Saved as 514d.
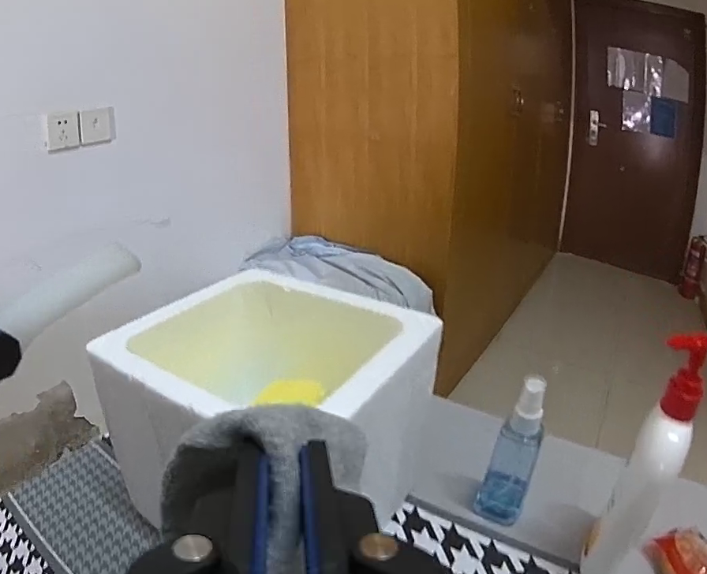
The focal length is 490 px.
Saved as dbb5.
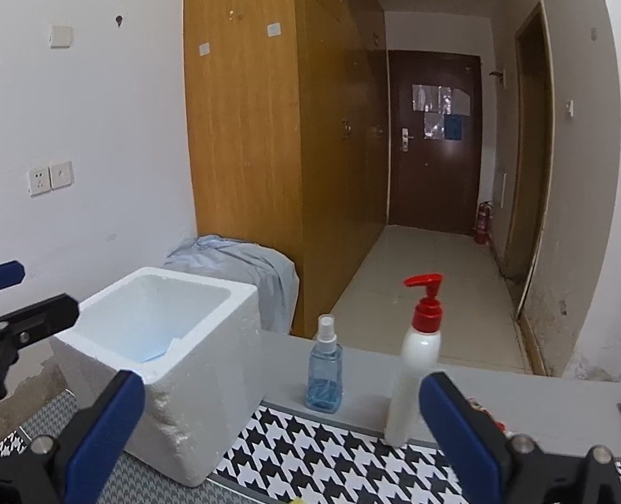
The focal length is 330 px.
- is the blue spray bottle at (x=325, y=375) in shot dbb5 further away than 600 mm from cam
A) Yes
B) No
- B
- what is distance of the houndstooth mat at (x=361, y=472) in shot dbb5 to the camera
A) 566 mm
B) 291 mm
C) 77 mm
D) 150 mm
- B
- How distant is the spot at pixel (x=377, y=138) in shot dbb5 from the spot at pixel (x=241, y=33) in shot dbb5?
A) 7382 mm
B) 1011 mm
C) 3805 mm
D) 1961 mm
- D
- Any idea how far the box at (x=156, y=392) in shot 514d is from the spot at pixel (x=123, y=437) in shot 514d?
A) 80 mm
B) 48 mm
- A
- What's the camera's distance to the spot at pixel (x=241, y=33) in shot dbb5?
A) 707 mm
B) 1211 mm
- B
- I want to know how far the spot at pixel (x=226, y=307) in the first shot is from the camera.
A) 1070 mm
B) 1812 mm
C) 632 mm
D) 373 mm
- D
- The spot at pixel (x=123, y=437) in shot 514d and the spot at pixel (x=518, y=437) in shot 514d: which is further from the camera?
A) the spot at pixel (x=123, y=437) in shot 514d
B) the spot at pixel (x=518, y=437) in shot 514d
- B
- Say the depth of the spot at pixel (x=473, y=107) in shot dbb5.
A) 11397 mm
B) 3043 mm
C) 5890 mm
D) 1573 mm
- B
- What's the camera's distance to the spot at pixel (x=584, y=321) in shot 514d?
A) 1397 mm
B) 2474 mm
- B
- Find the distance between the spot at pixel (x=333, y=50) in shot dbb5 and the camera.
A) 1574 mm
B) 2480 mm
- A
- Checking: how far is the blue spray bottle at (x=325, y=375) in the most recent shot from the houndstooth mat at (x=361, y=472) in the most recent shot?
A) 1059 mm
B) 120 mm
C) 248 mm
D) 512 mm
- B
